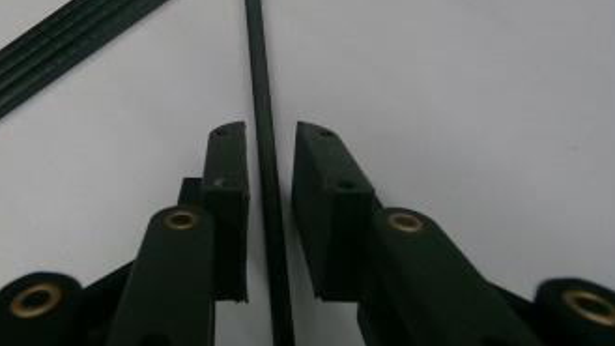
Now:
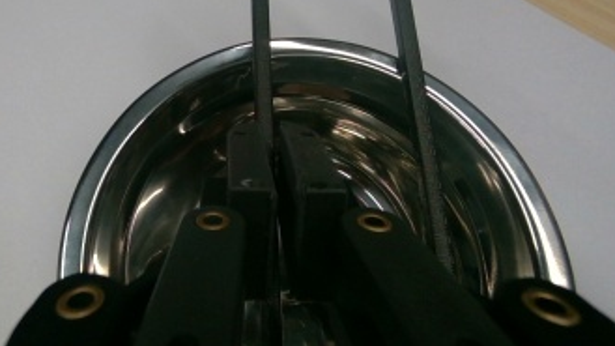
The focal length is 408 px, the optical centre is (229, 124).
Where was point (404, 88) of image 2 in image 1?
out of view
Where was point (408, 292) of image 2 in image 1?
on the gripper
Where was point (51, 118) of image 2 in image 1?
out of view
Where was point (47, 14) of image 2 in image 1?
out of view
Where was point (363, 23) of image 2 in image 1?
out of view
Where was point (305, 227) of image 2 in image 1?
on the gripper
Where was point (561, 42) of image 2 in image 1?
out of view
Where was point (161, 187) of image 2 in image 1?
out of view
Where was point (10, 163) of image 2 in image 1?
out of view
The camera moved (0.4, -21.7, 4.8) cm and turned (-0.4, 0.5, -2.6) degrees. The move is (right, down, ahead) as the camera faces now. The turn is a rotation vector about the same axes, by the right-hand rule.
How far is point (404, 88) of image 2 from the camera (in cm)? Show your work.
Match in image 1: out of view, so can't triangulate
Estimated depth ~ 12.0 cm
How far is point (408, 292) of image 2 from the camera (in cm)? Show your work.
Match in image 1: it moves with the camera, so can't triangulate
Estimated depth ~ 5.2 cm
